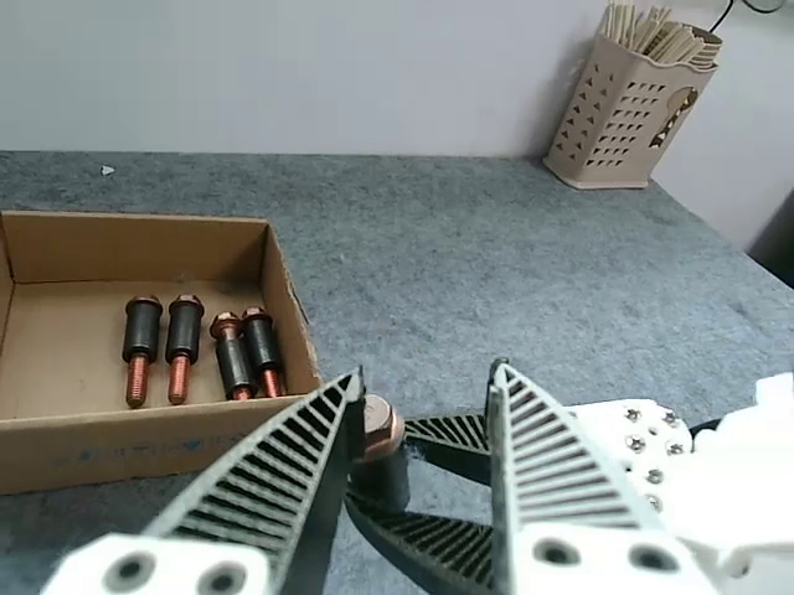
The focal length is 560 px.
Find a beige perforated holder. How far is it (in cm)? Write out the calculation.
Position in the image: (627, 105)
Edges: (597, 187), (652, 61)
Span in pixels = sqrt((652 - 597)^2 + (187 - 61)^2) = 137 px
Physical span: about 15.0 cm
Depth = focal length * physical span / span in pixels = 560 * 15.0 / 137 = 61.3 cm
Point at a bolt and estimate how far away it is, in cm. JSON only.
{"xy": [379, 428], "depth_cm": 15.4}
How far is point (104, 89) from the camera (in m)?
0.441
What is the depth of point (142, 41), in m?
0.430
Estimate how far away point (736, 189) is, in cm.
96.5
